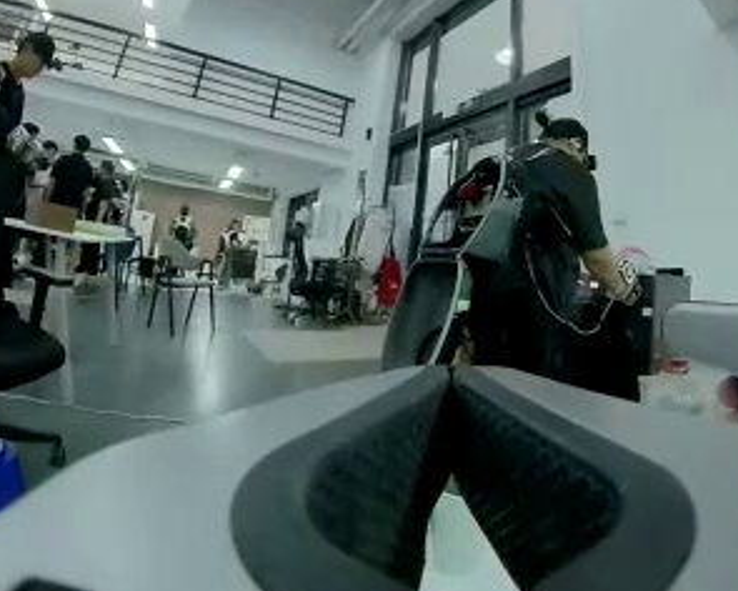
Need the farther of the spot at pixel x=283, y=386 and the spot at pixel x=511, y=46 from the camera.
The spot at pixel x=511, y=46.
Tell me the distance from the viewpoint to the spot at pixel x=401, y=154.
17.8 ft.
Which of the two, the spot at pixel x=101, y=204 or the spot at pixel x=501, y=6, is further from the camera?
The spot at pixel x=101, y=204.
what depth is the spot at pixel x=441, y=68 at
15.1 ft.
Estimate depth: the spot at pixel x=586, y=36.
7.2 ft.
What's the distance between the spot at pixel x=401, y=154 and the spot at pixel x=101, y=204?
13.9 ft.
